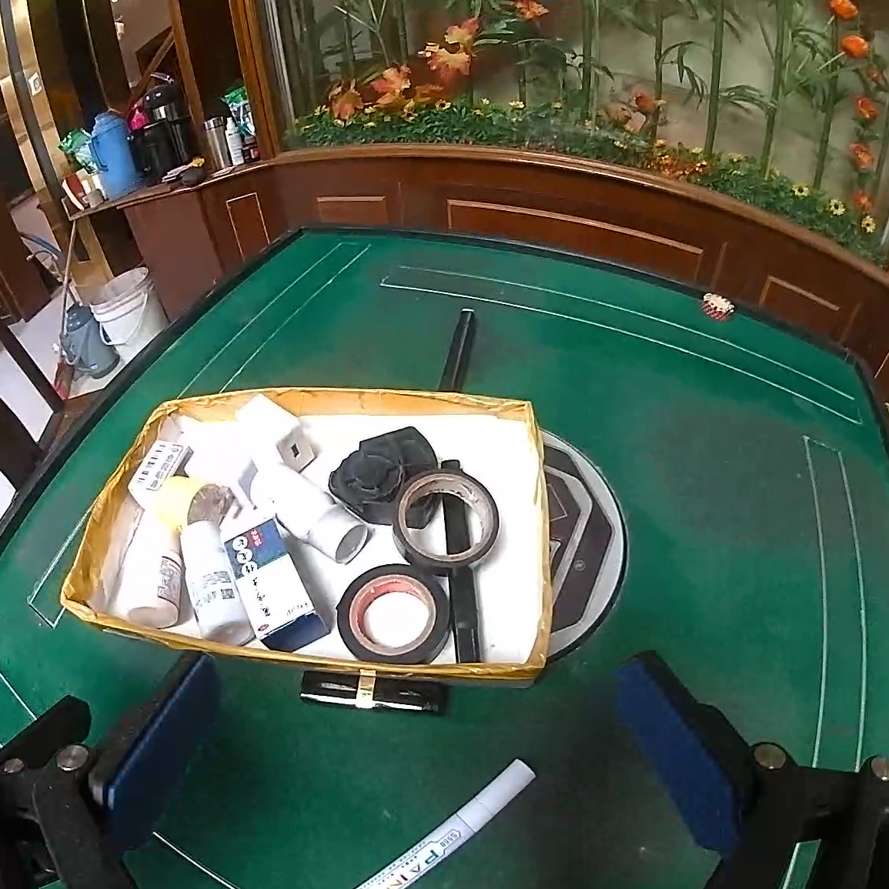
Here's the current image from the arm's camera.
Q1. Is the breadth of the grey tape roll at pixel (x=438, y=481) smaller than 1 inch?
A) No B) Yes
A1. A)

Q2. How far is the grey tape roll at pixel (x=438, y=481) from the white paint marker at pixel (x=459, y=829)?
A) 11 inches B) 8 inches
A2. B)

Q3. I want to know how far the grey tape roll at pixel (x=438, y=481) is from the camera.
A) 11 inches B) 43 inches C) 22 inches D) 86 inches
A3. A)

